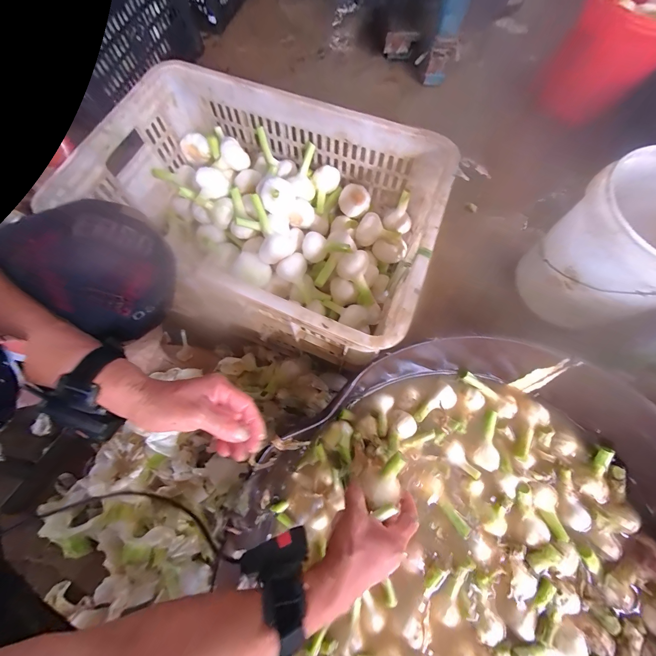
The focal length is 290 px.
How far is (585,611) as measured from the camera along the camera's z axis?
15.39 inches

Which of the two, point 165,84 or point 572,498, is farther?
point 165,84

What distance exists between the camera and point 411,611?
39.2 centimetres

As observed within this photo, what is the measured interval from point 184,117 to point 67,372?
1.718ft

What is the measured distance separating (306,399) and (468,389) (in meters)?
0.28

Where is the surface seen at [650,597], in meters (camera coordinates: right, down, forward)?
(0.434, 0.363, 0.392)

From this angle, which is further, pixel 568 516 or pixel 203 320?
pixel 203 320

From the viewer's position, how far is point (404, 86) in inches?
34.56

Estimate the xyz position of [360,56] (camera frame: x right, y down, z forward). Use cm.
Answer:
(9.9, -83.8, 89.9)

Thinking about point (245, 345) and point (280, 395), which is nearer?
point (280, 395)

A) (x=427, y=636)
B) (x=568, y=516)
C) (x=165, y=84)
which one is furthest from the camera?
(x=165, y=84)

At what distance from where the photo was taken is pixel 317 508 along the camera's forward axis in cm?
42.8

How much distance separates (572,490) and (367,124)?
63.5 centimetres

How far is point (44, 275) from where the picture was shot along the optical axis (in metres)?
0.27

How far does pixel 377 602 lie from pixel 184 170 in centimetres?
78.7

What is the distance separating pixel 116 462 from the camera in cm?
47.6

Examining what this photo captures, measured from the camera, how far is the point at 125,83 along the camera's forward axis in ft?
2.37

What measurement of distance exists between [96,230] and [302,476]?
0.40 m

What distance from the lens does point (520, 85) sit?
900 mm

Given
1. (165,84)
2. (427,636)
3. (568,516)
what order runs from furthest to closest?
(165,84)
(568,516)
(427,636)

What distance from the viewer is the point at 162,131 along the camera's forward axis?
1.722 ft

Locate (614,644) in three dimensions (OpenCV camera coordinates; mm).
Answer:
(370, 409, 376)

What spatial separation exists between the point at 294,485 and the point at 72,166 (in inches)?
22.00
